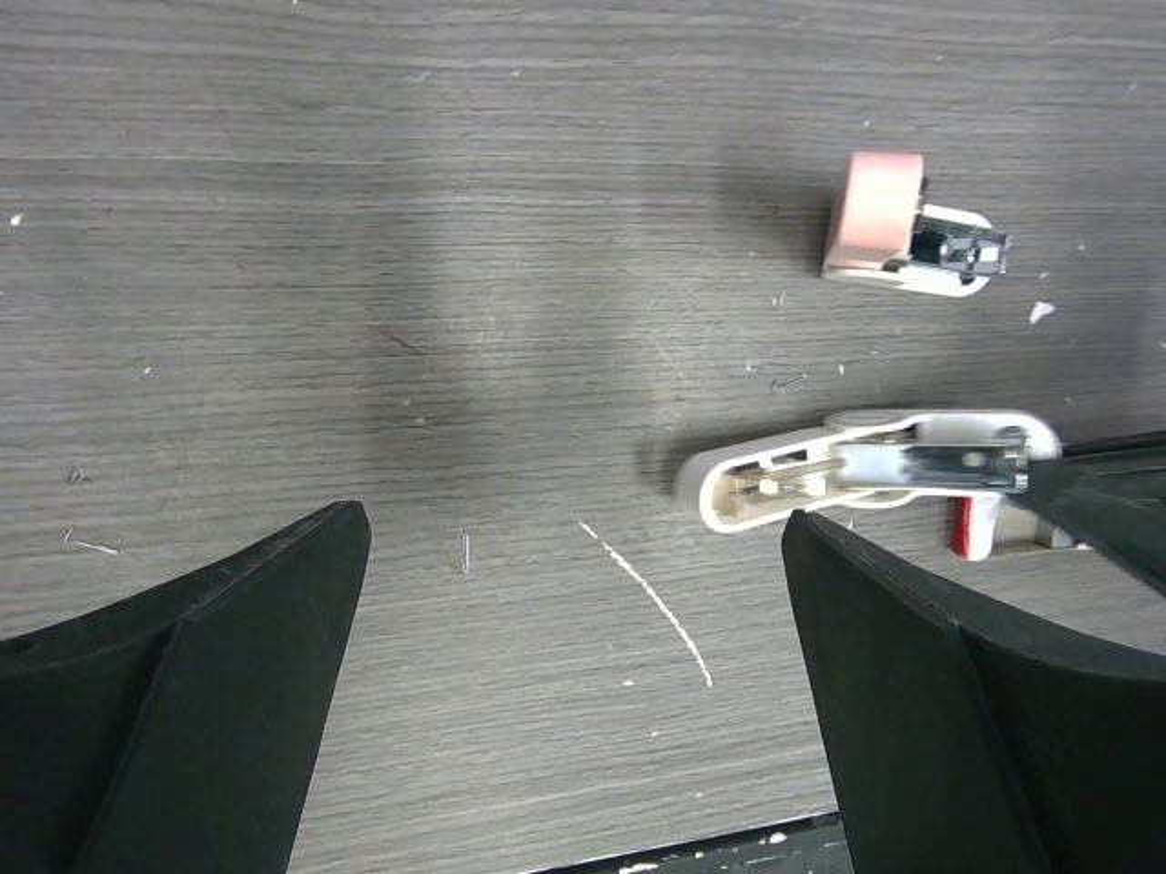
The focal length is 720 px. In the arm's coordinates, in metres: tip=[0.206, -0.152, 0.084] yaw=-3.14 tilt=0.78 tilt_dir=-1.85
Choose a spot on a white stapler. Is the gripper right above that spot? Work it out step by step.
White stapler: at (857, 465)
Spot straight below the gripper: (512, 461)
Offset right in the picture: about 0.099 m
Offset up in the picture: about 0.001 m
Picture right, in the arm's axes = (cos(yaw), sin(yaw)) = (cos(-3.14), sin(-3.14)) = (-1.000, -0.002)
Picture up, in the arm's axes = (-sin(yaw), cos(yaw)) = (0.002, -1.000)
Move = offset right * picture right + offset up * picture up = 0.099 * (-1.000, -0.002) + 0.001 * (0.002, -1.000) = (-0.099, -0.001) m
Target = tip + move = (0.206, -0.152) + (-0.099, -0.001) = (0.107, -0.153) m
Distance to move = sqrt((-0.099)^2 + (-0.001)^2) = 0.099 m
Lined up (within 0.02 m)? 0.099 >= 0.02, so no
